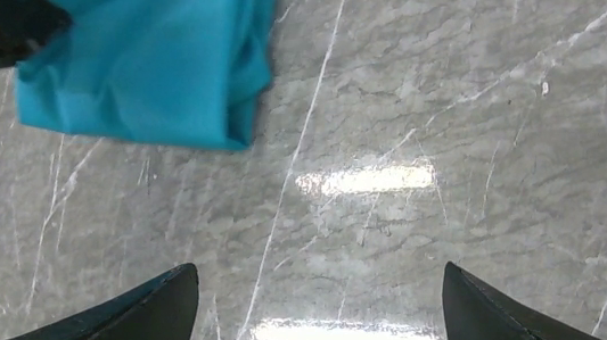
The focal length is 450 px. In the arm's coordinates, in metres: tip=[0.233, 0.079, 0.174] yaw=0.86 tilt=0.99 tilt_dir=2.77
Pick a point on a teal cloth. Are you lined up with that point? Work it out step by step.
Teal cloth: at (161, 63)
Where the gripper would land, going straight down: (442, 256)
Offset right in the image ≈ -0.211 m
Offset up in the image ≈ 0.152 m
Image right, in the arm's axes = (cos(yaw), sin(yaw)) = (cos(0.86), sin(0.86)) = (0.652, 0.758)
Image up, in the arm's axes = (-sin(yaw), cos(yaw)) = (-0.758, 0.652)
Move = offset right × image right + offset up × image up = -0.211 × (0.652, 0.758) + 0.152 × (-0.758, 0.652) = (-0.253, -0.061) m
Goal = tip + move = (0.233, 0.079) + (-0.253, -0.061) = (-0.020, 0.018) m
Length of the move = √((-0.253)² + (-0.061)²) = 0.260 m
Lined up (within 0.02 m)? 0.260 ≥ 0.02, so no
